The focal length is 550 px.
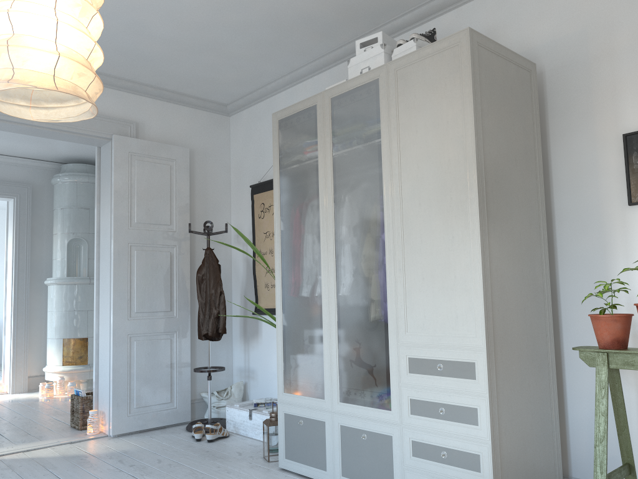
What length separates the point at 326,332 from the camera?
303cm

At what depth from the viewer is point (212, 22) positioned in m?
3.61

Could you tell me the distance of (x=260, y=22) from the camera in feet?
11.9

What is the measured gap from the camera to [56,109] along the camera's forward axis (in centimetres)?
182

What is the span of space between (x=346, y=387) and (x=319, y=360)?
419mm

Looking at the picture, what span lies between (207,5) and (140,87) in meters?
1.41

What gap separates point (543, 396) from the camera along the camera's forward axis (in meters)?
2.61

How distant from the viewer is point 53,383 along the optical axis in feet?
21.1

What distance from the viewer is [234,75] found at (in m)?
4.45

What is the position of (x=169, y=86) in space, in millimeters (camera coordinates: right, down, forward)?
(-1260, -1371, 4645)

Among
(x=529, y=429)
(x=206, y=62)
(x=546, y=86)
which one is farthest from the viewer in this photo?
(x=206, y=62)

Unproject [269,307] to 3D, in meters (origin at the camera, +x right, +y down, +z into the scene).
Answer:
(-0.41, 0.48, 4.61)

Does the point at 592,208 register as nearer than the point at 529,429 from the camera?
No

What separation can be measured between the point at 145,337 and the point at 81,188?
3.07 meters

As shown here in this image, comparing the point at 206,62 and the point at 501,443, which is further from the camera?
the point at 206,62

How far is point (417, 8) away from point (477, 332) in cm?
219

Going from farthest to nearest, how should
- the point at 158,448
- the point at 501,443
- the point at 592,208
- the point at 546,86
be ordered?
1. the point at 158,448
2. the point at 546,86
3. the point at 592,208
4. the point at 501,443

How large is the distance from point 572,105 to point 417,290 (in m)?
1.27

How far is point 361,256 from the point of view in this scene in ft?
17.0

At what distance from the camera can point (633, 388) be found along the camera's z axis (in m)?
2.56

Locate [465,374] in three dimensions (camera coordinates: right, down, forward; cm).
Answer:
(63, 54, 238)

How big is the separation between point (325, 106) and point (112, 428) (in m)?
2.88

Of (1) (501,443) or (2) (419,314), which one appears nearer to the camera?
(1) (501,443)
